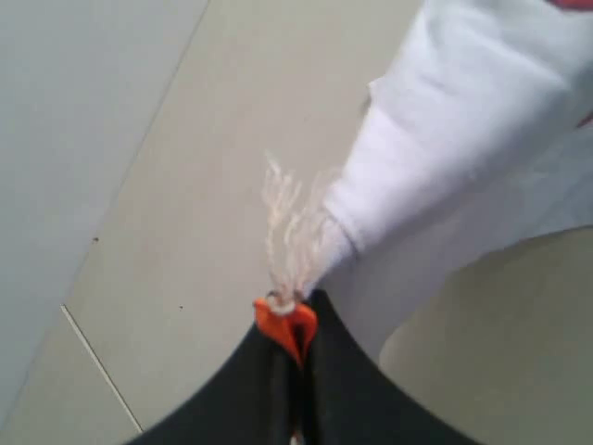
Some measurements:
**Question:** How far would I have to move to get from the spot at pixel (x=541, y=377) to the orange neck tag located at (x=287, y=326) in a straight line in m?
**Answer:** 0.330 m

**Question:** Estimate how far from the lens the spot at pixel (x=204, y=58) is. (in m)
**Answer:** 0.598 m

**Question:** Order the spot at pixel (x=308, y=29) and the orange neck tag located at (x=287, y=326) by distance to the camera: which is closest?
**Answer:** The orange neck tag located at (x=287, y=326)

